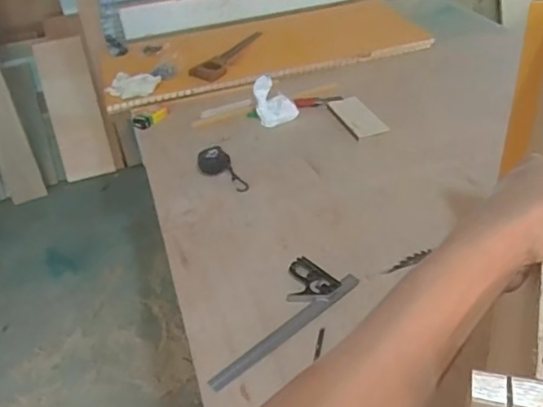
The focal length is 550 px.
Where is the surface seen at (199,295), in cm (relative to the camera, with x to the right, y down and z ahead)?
(-12.2, 15.5, 93.1)

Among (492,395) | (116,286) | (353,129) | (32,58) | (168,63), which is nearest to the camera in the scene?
(492,395)

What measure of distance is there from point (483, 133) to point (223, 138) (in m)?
0.593

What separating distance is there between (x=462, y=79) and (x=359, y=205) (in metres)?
0.530

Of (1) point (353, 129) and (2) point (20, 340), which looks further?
(2) point (20, 340)

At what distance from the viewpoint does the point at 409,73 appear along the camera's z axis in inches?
59.20

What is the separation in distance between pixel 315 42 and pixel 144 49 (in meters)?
0.546

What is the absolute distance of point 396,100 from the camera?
1399 millimetres

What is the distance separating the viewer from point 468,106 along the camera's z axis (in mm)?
1281

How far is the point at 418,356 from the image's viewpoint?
0.283m

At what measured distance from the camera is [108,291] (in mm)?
2106

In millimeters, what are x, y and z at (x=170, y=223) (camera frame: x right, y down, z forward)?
(-199, 40, 1090)

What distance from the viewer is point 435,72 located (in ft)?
4.804

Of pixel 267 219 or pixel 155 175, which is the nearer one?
pixel 267 219

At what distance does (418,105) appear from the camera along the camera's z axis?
4.449 ft

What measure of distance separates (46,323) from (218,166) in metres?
1.158

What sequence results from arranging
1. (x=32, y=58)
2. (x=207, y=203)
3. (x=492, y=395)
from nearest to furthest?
1. (x=492, y=395)
2. (x=207, y=203)
3. (x=32, y=58)

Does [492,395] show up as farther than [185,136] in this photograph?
No

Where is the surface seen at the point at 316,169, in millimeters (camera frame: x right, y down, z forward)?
(100, -75, 1214)

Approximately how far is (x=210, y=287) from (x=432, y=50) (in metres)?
1.032

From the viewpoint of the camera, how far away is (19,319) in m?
1.994

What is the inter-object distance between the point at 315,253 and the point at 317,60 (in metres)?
0.818

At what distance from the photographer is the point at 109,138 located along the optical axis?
2699mm
